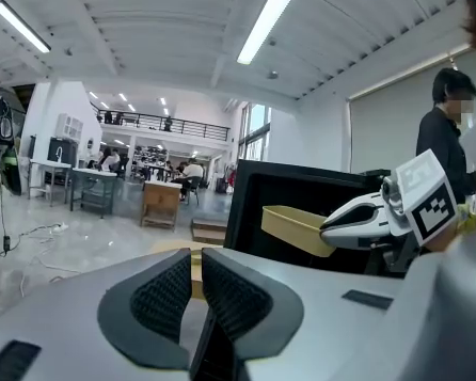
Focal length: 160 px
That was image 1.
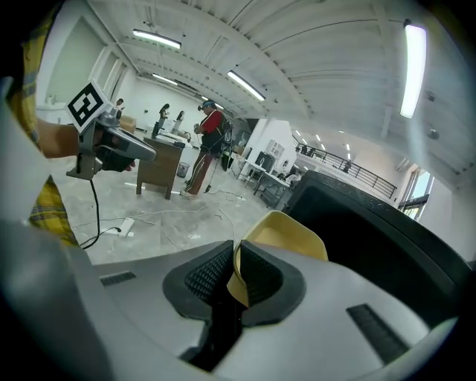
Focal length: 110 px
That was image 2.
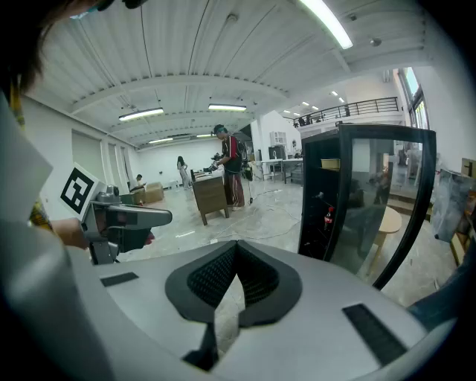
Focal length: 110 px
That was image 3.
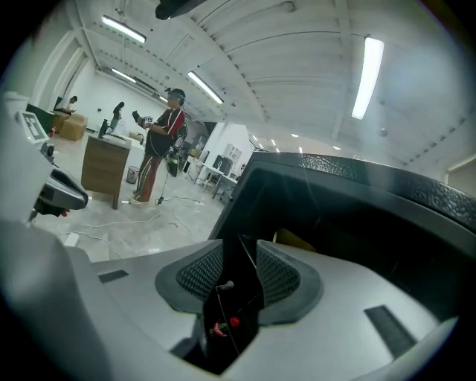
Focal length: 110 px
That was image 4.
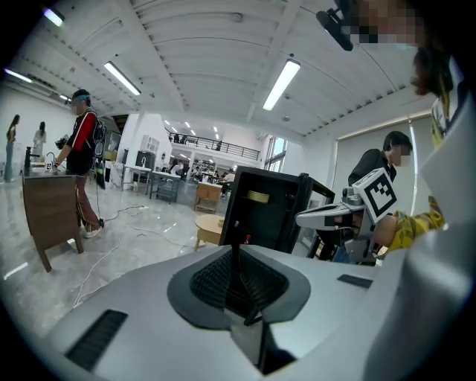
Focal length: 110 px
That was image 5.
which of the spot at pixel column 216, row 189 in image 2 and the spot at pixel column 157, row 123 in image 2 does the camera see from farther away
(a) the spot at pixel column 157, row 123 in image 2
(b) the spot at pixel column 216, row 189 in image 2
(b)

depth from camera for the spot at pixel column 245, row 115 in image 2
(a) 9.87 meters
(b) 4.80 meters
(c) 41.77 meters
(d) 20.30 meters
(b)

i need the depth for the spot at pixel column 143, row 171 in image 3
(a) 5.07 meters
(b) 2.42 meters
(a)

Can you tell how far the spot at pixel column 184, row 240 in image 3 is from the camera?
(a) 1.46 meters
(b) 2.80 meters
(a)

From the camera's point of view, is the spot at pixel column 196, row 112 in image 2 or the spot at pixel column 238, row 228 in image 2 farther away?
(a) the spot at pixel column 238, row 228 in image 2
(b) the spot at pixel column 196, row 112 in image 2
(b)

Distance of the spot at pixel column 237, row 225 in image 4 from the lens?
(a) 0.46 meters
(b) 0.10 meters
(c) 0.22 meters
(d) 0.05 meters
(c)

